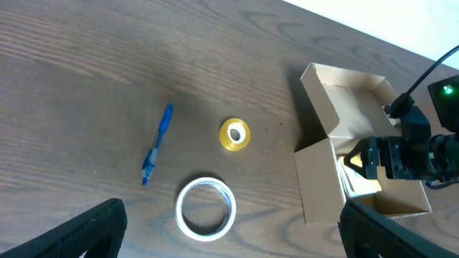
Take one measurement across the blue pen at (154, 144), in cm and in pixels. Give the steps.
Physical size: about 13.8 cm
Edges: (142, 182), (169, 103)
Size in pixels = sqrt((169 - 142)^2 + (182 - 103)^2) = 83 px
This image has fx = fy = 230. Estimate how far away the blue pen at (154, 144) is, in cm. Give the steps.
Distance from the camera = focal length * physical size / size in pixels = 230 * 13.8 / 83 = 38.2 cm
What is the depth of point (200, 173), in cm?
38.3
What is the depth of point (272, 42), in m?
0.55
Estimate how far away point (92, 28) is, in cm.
40.4
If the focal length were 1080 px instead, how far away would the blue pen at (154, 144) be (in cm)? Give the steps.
Distance from the camera = focal length * physical size / size in pixels = 1080 * 13.8 / 83 = 179.6 cm
